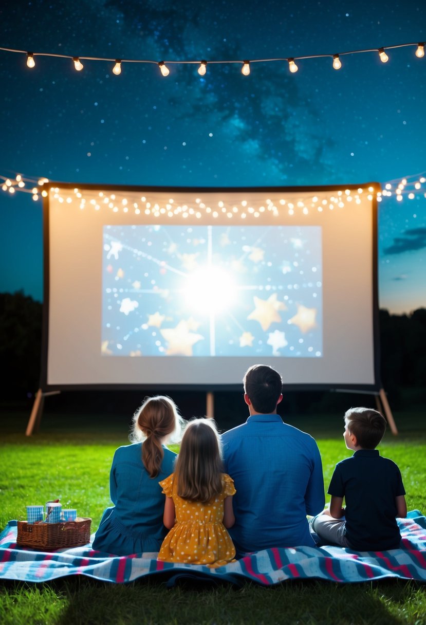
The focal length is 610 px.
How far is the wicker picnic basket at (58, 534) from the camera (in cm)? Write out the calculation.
Edge pixels: (16, 537), (90, 533)
True span ≈ 35.1 cm
Span in pixels = sqrt((90 - 16)^2 + (537 - 533)^2) = 74 px
Distance from the camera = focal length * true span / span in pixels = 610 * 35.1 / 74 = 289.3 cm
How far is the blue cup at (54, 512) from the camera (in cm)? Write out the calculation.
Edge pixels: (53, 501), (53, 523)
True span ≈ 10.5 cm
Span in pixels = 523 - 501 = 22 px
Distance from the camera = focal length * true span / span in pixels = 610 * 10.5 / 22 = 291.1 cm
